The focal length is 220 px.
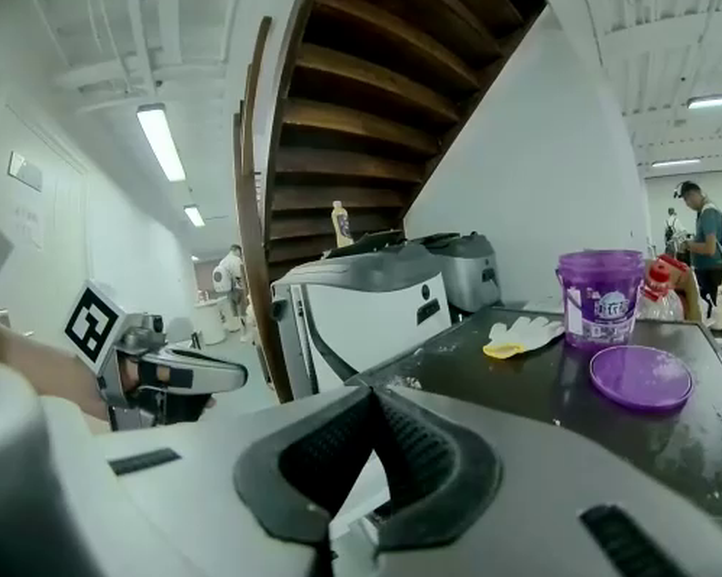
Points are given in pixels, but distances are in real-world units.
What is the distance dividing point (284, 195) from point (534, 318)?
1.441 meters

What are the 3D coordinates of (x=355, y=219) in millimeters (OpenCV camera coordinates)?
(-52, -593, 1819)

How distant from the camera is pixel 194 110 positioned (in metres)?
1.349

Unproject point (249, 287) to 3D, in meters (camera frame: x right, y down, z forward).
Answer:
(-0.803, -0.006, 1.497)

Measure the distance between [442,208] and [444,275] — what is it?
30.75 inches

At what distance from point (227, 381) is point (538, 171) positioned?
5.318 feet

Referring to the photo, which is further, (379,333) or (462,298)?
(462,298)

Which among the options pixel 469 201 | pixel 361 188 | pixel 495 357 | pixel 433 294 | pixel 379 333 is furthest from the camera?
pixel 361 188

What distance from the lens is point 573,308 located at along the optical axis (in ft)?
0.969

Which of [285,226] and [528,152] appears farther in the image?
[285,226]

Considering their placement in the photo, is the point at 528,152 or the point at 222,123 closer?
the point at 528,152

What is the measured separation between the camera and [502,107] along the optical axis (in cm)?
99.8

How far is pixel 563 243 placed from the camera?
38.21 inches

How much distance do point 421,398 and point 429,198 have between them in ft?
6.112

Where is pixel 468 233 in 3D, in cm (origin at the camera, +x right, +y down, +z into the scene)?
(78.8, -40.3, 148.3)

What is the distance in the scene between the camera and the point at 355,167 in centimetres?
132.0

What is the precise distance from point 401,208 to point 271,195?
1.162 metres

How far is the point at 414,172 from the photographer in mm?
1592

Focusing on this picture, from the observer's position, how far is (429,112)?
111.3 centimetres

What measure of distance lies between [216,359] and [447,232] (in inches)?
68.46

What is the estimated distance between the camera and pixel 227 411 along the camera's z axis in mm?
1578

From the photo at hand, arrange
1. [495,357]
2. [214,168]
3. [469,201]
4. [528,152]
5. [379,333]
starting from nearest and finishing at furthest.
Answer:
[495,357]
[379,333]
[528,152]
[469,201]
[214,168]

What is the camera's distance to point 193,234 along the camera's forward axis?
3.520m
